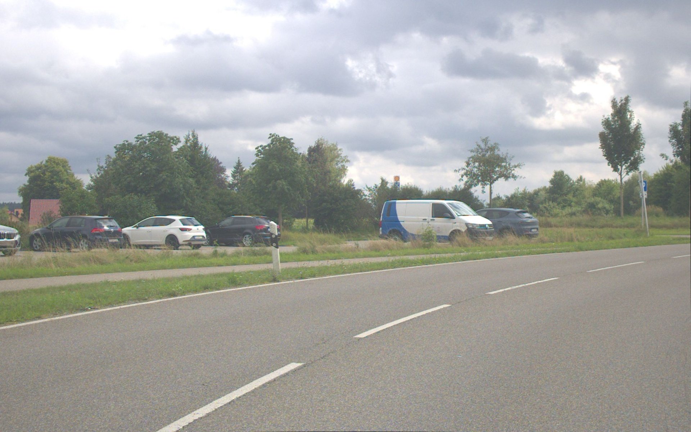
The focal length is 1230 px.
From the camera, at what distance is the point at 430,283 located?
67.1ft

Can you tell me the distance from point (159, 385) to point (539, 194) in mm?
65740

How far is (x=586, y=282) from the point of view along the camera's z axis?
68.6 feet

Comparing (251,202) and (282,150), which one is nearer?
(282,150)

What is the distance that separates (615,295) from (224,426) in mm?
11563

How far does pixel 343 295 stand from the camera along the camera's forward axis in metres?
18.1

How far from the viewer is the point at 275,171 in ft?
198

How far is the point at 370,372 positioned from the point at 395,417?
206cm

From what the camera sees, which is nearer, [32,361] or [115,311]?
[32,361]

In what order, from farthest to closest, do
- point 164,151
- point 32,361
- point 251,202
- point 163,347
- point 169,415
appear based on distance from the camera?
point 251,202, point 164,151, point 163,347, point 32,361, point 169,415

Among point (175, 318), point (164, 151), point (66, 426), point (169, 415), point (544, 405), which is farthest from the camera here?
point (164, 151)

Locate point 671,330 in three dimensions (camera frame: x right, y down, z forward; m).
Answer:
(3.80, 1.36, 14.28)

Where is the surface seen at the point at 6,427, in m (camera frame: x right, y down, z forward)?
(-2.15, 1.37, 7.87)

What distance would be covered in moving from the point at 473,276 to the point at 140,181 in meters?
38.4

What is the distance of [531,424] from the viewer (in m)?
8.38

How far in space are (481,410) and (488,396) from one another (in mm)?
575

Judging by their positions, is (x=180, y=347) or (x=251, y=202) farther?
(x=251, y=202)

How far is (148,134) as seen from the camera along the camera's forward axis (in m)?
59.7

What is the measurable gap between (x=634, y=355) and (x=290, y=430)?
5.32 m

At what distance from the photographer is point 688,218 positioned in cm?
7022

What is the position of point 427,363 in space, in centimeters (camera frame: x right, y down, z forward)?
(75, 135, 1110)

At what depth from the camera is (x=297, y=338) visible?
42.1 feet

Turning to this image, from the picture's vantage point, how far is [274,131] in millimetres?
61081
